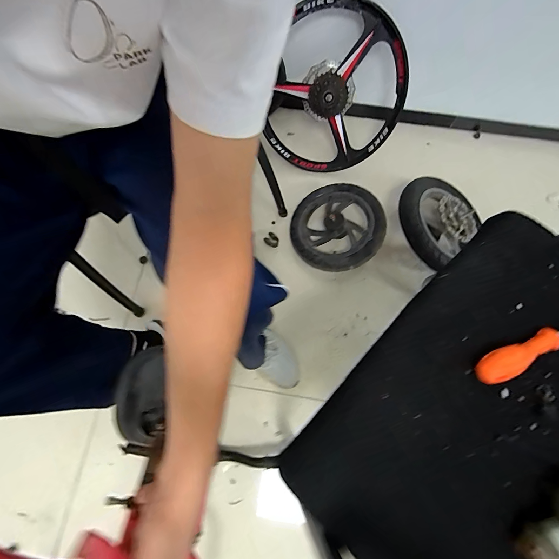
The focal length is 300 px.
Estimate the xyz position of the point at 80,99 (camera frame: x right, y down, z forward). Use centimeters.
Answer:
(-16.2, -14.6, 24.7)

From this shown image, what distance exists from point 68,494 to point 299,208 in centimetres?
92.4

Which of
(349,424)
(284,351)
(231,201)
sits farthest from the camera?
(284,351)

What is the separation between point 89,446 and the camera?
0.762 metres

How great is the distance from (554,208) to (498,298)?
2.807 ft

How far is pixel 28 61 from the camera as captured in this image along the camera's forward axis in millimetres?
212

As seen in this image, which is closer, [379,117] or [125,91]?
[125,91]

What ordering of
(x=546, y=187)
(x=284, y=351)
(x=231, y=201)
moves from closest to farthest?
(x=231, y=201)
(x=284, y=351)
(x=546, y=187)

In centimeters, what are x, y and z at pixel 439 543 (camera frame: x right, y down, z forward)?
(16.2, 26.7, 30.6)

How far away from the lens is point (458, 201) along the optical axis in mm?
831

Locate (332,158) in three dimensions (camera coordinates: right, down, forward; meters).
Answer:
(0.167, -0.382, 0.958)

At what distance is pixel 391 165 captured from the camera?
1035mm

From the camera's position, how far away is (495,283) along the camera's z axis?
0.386 metres

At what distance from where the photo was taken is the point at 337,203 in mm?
879

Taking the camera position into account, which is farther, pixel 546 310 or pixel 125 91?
pixel 546 310

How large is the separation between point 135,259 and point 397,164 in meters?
0.893

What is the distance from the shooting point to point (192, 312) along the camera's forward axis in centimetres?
26.1

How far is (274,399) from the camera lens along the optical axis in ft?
2.557

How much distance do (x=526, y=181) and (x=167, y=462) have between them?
1.315 metres

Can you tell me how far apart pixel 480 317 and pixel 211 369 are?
12.94 inches

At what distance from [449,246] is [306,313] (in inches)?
16.90

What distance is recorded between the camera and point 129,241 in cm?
86.4
